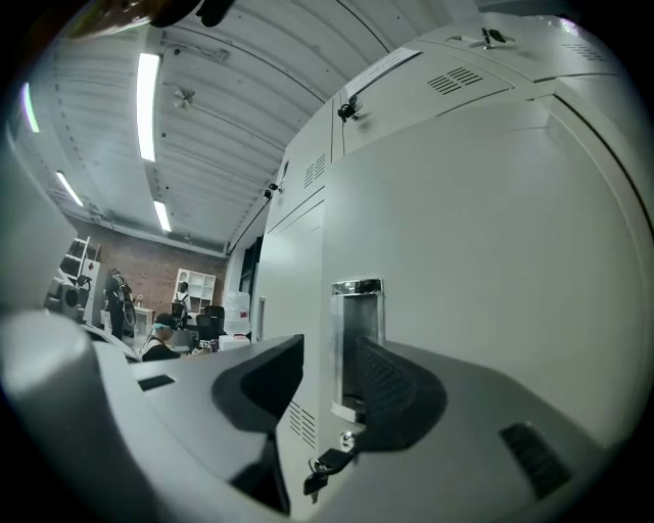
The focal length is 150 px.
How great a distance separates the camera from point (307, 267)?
0.233m

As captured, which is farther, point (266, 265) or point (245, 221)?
point (245, 221)

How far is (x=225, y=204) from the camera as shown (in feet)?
8.143

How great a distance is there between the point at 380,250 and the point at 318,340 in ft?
0.430

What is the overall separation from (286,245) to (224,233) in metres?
4.243

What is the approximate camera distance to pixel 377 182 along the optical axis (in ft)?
0.546

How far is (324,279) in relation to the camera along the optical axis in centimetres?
19.3

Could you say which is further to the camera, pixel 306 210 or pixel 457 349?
pixel 306 210

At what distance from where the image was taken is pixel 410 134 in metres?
0.143

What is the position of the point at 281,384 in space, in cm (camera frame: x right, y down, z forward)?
(-2.6, 6.6, 6.8)

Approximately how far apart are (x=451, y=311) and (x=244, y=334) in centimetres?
181.0

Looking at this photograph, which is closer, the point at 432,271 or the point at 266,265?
the point at 432,271

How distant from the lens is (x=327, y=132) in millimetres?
310

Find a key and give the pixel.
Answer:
[325, 465]

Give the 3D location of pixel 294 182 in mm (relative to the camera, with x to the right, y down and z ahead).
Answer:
(-91, -202, 367)

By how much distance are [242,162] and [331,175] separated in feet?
7.213

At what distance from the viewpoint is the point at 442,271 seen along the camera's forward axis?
10.0 centimetres

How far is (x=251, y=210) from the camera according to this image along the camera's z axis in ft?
8.683
